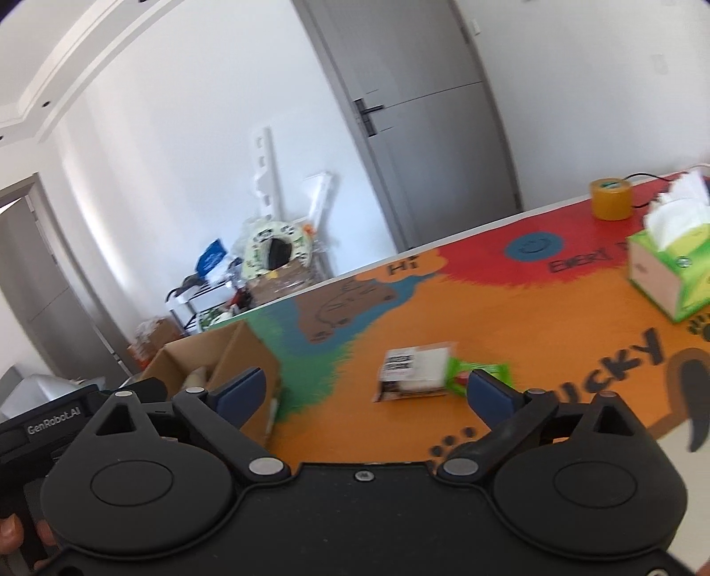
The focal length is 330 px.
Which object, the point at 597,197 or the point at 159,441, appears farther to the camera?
the point at 597,197

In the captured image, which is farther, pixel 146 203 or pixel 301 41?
pixel 146 203

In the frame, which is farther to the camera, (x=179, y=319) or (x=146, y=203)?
(x=179, y=319)

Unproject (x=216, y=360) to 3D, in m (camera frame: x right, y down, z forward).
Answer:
(-0.186, 0.085, 0.380)

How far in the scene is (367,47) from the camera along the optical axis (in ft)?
4.824

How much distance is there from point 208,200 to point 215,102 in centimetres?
63.6

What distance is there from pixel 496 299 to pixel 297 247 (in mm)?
1468

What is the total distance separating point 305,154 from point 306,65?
54.0 centimetres

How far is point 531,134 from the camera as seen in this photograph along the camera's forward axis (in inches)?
52.42

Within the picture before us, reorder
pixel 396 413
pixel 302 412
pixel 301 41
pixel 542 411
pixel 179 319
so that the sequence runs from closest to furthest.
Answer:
pixel 542 411, pixel 396 413, pixel 302 412, pixel 301 41, pixel 179 319

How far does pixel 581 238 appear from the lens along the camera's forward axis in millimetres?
408

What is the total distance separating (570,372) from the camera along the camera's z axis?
248 millimetres

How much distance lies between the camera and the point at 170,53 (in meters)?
1.402

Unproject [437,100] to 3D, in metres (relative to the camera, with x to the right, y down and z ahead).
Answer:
(0.412, -1.085, 1.617)

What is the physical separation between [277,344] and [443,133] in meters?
1.680

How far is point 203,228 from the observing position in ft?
6.530

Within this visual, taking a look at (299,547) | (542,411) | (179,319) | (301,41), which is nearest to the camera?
(299,547)

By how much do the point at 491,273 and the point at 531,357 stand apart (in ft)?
0.572

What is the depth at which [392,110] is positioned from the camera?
1.655m

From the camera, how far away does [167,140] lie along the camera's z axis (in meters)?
1.687

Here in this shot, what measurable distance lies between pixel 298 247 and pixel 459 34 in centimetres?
154.9

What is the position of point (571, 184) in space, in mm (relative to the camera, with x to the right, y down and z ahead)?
(882, -461, 1159)

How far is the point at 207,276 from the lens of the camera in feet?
6.565
